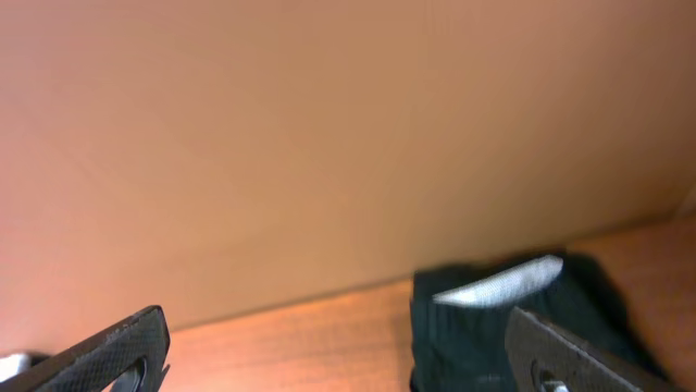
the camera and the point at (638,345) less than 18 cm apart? No.
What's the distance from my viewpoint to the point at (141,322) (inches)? 3.2 in.
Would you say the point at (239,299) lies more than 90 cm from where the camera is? No.
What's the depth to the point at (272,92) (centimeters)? 34.2 cm.
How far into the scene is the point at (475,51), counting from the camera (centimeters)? 33.1 cm.
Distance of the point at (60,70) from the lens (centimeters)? 31.1 cm.
